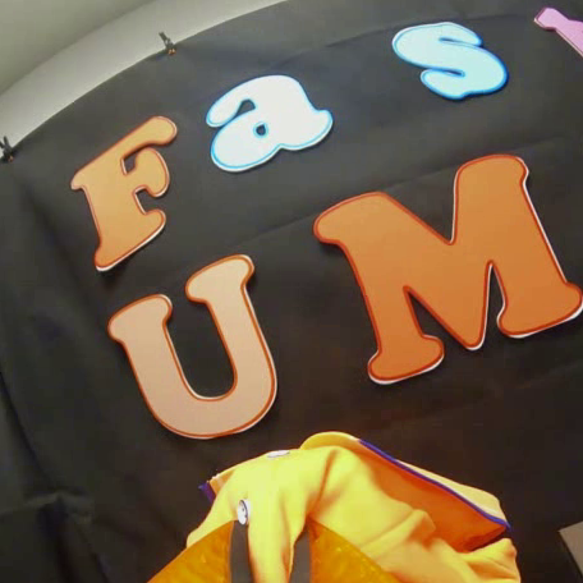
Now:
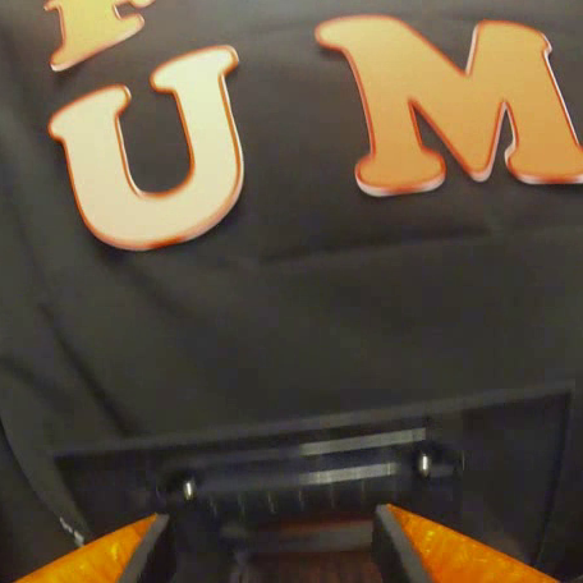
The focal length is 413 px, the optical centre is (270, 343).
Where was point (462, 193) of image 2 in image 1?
[462, 365]
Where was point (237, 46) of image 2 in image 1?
[250, 252]
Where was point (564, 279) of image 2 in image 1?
[563, 411]
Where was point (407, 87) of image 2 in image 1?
[400, 275]
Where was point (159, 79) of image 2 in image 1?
[192, 290]
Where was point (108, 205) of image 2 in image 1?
[171, 404]
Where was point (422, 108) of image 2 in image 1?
[416, 292]
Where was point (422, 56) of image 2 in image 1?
[409, 233]
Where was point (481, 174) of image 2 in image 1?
[476, 344]
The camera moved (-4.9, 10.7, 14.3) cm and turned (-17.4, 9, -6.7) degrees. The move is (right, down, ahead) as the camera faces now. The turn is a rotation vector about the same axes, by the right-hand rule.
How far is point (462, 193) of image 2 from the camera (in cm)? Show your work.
In image 1: (462, 365)
Lens distortion: too large to triangulate
Estimated depth ~ 45.8 cm
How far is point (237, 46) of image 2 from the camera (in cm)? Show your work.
In image 1: (250, 252)
Lens distortion: too large to triangulate
Estimated depth ~ 41.1 cm
